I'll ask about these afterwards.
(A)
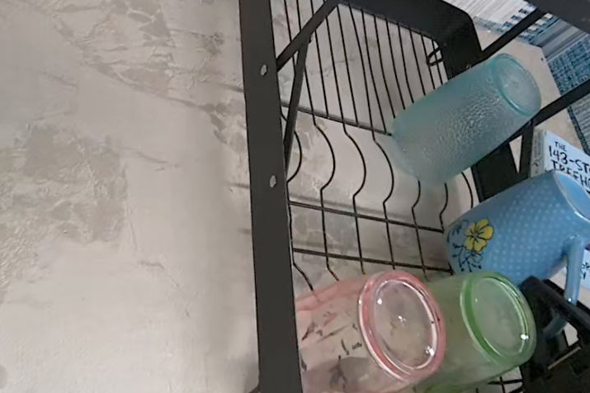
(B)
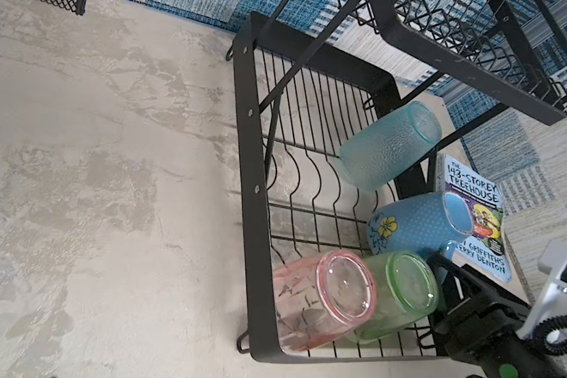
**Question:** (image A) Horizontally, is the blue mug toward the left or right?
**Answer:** Right.

